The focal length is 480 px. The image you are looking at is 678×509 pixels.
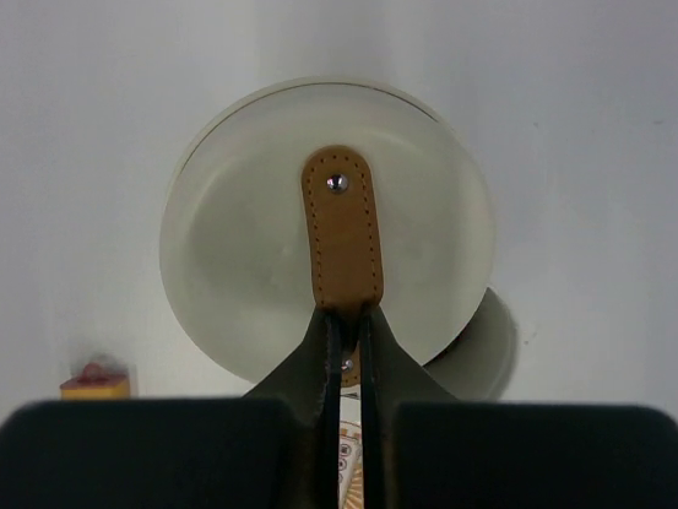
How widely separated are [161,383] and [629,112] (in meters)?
0.491

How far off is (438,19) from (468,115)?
8.9 cm

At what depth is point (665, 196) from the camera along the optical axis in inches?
16.60

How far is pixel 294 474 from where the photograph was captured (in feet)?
0.146

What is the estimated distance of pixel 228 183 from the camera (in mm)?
137

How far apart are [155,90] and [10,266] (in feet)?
0.678

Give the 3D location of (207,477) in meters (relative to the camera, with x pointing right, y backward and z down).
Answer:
(-0.008, -0.031, 0.014)

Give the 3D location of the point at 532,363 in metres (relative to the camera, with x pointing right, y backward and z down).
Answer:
(0.180, -0.438, 0.101)

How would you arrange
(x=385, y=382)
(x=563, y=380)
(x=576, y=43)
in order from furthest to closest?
(x=563, y=380)
(x=576, y=43)
(x=385, y=382)

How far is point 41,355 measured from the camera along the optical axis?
1.465 ft

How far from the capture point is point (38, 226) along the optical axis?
0.437 m

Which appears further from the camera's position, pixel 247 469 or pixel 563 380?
pixel 563 380

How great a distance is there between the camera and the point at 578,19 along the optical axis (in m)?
0.410

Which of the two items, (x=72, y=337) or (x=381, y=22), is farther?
(x=72, y=337)

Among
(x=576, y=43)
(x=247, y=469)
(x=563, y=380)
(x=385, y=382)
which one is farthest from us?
(x=563, y=380)

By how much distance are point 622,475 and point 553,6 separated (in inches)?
18.79

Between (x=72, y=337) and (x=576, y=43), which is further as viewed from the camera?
(x=72, y=337)

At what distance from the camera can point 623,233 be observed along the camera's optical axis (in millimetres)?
425

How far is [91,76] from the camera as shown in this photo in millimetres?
425

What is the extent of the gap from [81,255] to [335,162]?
383 millimetres

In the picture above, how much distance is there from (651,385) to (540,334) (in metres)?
0.120

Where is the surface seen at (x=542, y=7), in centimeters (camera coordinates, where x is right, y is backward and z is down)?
(17.9, -41.0, -21.7)

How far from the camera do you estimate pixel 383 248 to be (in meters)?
0.145
